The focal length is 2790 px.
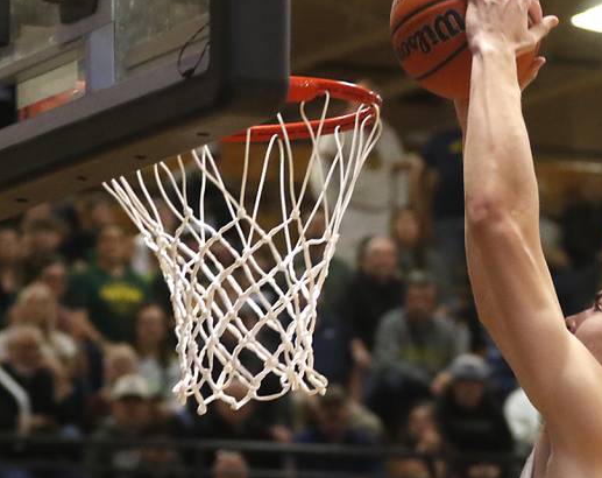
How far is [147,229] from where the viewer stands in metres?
6.18

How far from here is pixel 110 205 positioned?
1806cm

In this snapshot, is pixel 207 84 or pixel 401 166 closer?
pixel 207 84

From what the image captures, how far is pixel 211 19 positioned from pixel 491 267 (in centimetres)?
59

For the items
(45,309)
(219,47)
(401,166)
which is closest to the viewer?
(219,47)

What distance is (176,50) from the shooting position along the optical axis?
4.48 meters

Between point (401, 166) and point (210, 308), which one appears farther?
point (401, 166)

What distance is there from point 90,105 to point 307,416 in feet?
34.9

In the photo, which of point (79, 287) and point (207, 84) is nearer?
point (207, 84)

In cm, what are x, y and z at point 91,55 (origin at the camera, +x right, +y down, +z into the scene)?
(-36, -31, 476)

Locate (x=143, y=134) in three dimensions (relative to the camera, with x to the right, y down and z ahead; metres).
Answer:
(-0.25, -0.17, 4.50)

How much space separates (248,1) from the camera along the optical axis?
4.29 meters

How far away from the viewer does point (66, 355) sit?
48.6ft

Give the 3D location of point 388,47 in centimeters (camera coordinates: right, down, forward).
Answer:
(71, -155, 2264)

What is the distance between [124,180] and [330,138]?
1.03 metres

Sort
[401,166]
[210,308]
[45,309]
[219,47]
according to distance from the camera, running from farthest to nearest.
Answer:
[401,166]
[45,309]
[210,308]
[219,47]

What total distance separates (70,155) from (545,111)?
20196 millimetres

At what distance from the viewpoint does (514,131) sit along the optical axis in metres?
4.44

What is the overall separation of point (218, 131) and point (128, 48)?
1.15ft

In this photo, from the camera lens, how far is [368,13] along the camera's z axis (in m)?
20.3

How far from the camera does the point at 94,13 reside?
4785mm

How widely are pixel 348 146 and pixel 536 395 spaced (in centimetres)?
325

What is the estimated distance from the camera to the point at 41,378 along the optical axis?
47.6 ft
